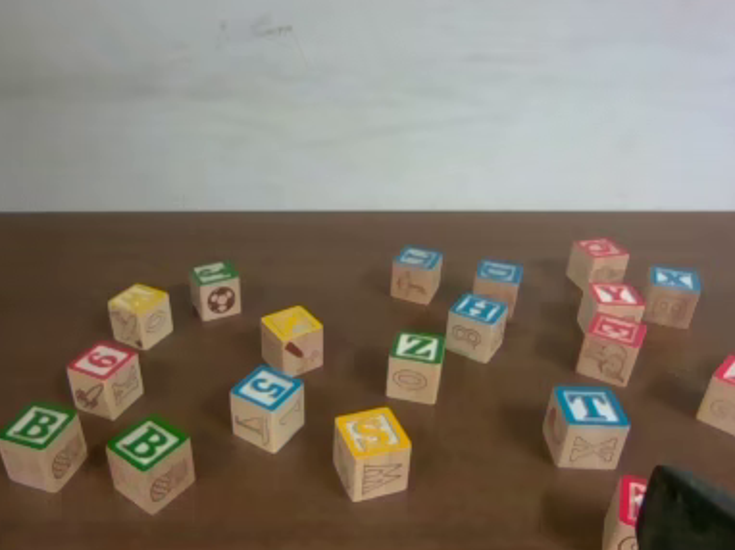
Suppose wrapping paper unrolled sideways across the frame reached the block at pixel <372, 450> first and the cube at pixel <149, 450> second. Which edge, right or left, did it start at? right
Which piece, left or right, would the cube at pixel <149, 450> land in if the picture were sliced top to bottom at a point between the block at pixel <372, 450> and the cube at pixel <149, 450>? left
